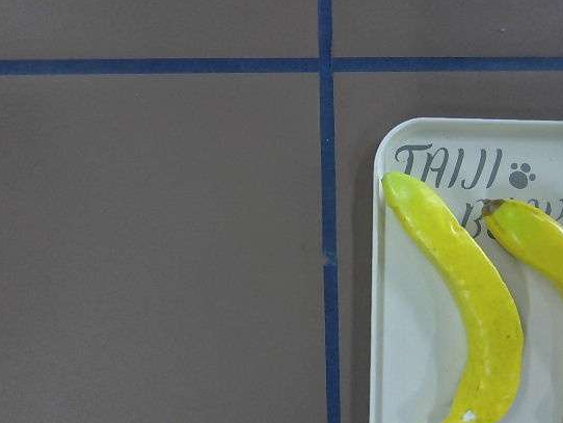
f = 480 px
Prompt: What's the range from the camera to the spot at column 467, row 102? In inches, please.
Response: 13.5

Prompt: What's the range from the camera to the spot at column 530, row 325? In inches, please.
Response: 13.9

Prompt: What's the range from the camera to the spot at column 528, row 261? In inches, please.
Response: 12.8

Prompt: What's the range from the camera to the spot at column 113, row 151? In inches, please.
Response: 13.2

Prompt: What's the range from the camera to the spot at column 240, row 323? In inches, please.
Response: 13.6

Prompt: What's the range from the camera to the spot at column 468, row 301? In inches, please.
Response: 12.6

